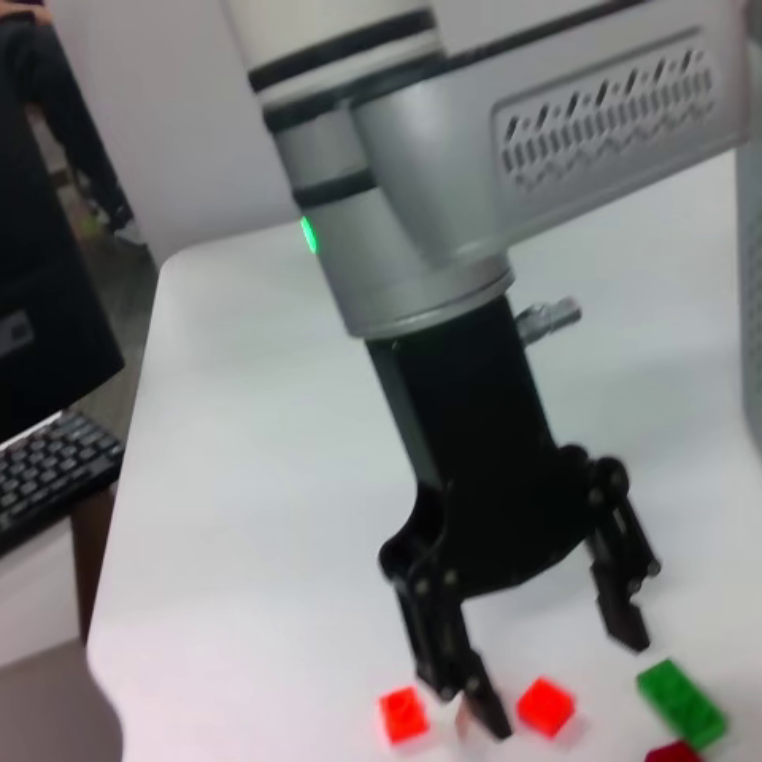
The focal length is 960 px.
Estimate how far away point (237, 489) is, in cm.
49.3
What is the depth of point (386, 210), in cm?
25.8
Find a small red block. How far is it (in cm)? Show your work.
Pixel: (546, 707)
Edge pixels: (527, 692), (565, 723)
Apparent size = √((565 − 527)² + (723 − 692)²) = 49 px
Real size ≈ 1.8 cm
Depth = focal length × real size / apparent size = 960 × 1.8 / 49 = 35.3 cm
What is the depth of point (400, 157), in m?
0.247
